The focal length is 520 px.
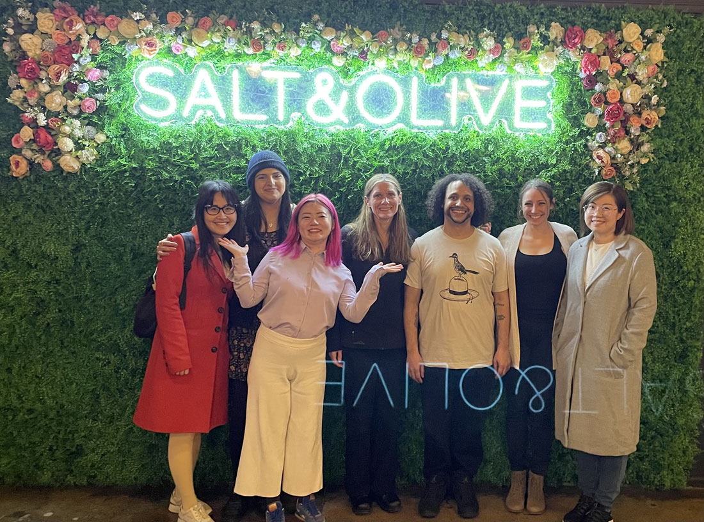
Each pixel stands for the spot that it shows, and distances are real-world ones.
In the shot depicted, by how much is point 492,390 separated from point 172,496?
1.85 meters

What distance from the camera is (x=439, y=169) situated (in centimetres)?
300

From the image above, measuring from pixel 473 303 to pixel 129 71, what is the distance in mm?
2298

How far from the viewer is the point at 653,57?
2.97 meters

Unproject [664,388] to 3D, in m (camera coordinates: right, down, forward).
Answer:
(1.83, 0.75, 3.04)

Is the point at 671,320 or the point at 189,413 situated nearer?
the point at 189,413

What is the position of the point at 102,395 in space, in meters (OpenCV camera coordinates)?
(-1.43, 0.77, 2.98)

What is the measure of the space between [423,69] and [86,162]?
199cm

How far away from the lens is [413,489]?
304cm

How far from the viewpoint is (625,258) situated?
260cm

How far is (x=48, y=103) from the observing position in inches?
113

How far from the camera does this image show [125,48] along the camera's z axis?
294 centimetres

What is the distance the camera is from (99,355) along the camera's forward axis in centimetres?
297

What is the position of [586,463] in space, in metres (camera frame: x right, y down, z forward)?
(1.21, 1.04, 2.68)

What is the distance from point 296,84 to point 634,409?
2530 millimetres

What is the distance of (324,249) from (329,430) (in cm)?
114

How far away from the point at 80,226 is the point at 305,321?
4.79 ft

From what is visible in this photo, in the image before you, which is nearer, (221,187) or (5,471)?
(221,187)

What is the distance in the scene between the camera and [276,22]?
298cm

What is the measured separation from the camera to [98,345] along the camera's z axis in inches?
117
